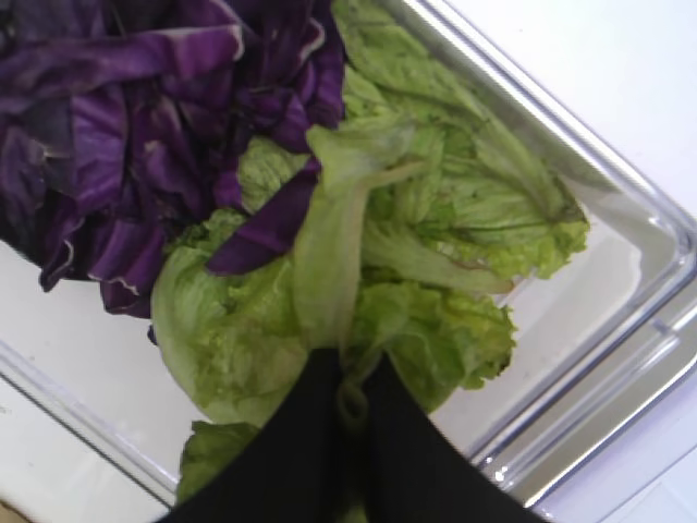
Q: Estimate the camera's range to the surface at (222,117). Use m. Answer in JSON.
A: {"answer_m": 0.149}
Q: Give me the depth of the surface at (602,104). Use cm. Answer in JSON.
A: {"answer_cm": 15.3}
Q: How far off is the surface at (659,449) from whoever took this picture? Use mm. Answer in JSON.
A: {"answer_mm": 176}
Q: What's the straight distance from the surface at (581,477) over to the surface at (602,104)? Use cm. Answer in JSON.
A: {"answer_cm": 12.3}
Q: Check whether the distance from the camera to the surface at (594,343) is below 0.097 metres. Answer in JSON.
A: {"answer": false}
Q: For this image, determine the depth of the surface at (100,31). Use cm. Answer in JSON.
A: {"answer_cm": 13.7}
